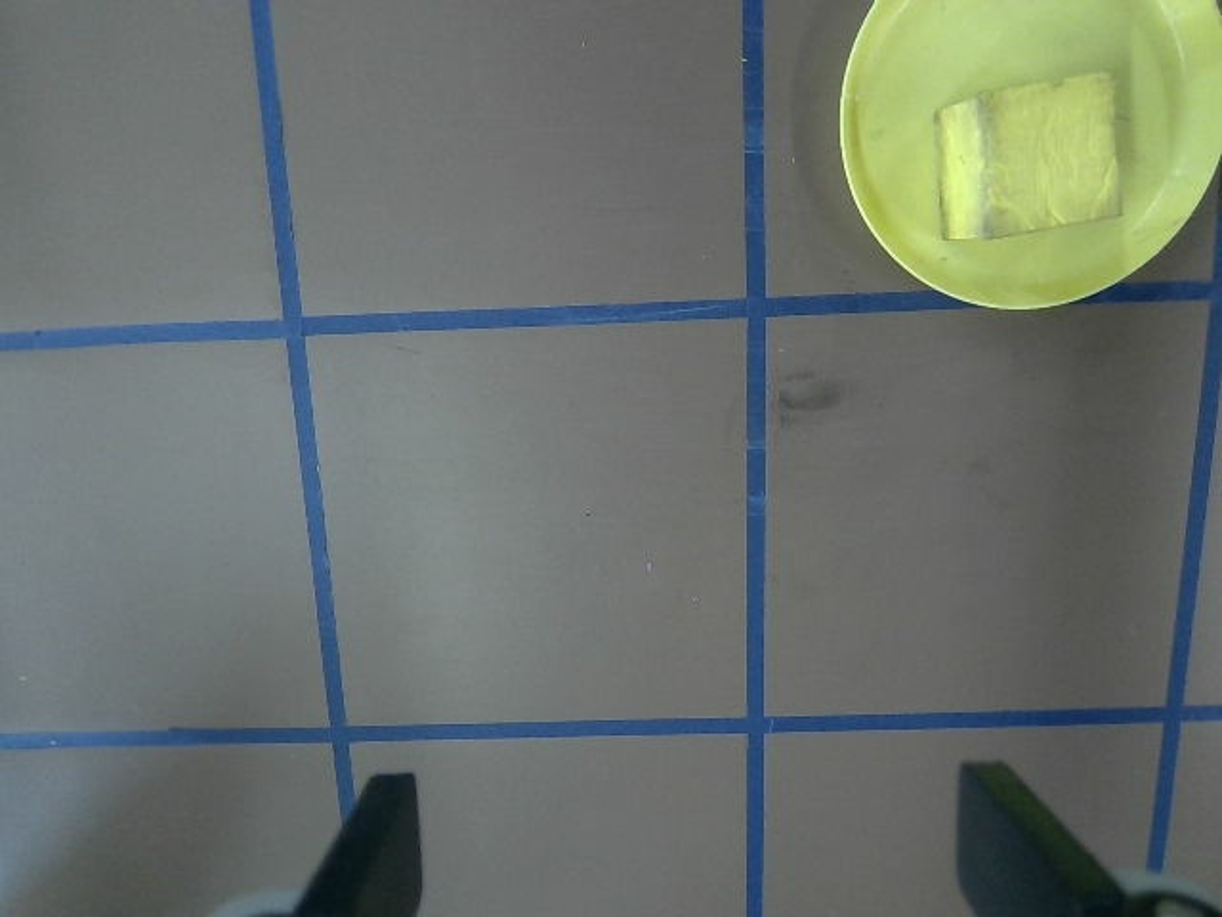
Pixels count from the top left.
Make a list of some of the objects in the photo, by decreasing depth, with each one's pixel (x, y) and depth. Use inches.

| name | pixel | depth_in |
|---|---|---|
| yellow plate | [909, 60] | 16.8 |
| yellow rectangular block | [1041, 155] | 15.0 |

